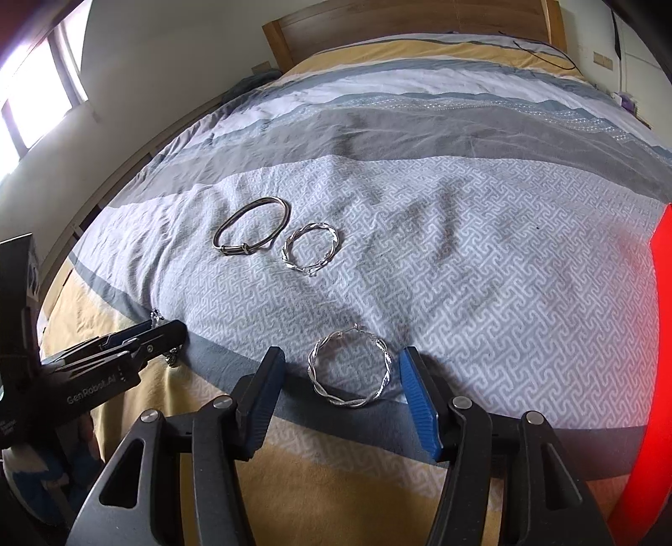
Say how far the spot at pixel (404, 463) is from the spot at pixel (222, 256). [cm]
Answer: 17.6 centimetres.
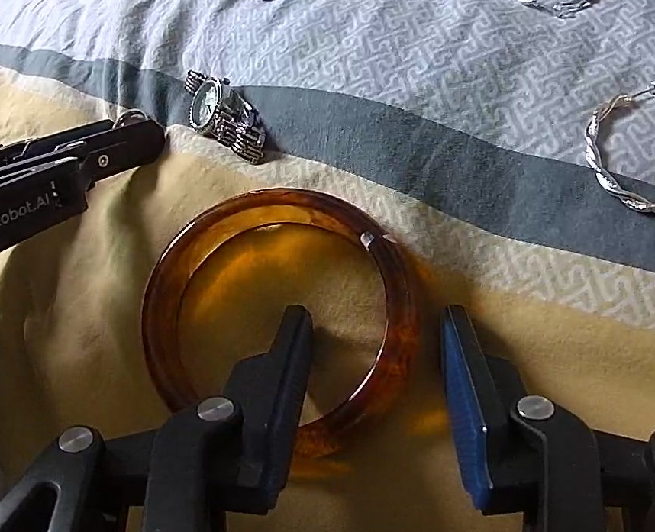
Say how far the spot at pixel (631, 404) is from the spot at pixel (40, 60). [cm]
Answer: 40.9 centimetres.
